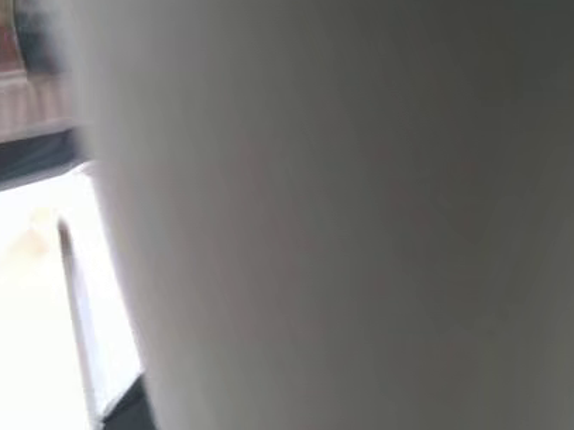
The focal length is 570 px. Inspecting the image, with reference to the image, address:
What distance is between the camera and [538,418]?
0.050 meters

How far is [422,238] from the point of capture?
4.2 cm

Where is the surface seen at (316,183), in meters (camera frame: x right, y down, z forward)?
(0.002, -0.002, 0.041)

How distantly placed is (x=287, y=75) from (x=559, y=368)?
0.034 m

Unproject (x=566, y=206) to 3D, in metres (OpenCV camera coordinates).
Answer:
(0.021, -0.001, 0.041)

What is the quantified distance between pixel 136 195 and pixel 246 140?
12 millimetres

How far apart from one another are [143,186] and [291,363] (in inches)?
0.76

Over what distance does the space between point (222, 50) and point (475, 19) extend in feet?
0.055

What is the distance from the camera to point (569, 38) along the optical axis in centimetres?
3.7

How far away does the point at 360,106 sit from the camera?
1.53 inches

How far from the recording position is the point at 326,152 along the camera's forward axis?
40mm

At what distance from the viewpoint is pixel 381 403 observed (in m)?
0.049

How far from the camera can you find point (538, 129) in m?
0.039

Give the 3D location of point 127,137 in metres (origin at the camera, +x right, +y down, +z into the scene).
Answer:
(-0.013, -0.006, 0.045)

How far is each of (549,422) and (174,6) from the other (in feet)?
0.155

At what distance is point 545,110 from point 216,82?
0.075ft

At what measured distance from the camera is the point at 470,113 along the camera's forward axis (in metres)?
0.039

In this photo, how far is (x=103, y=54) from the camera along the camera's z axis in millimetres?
43
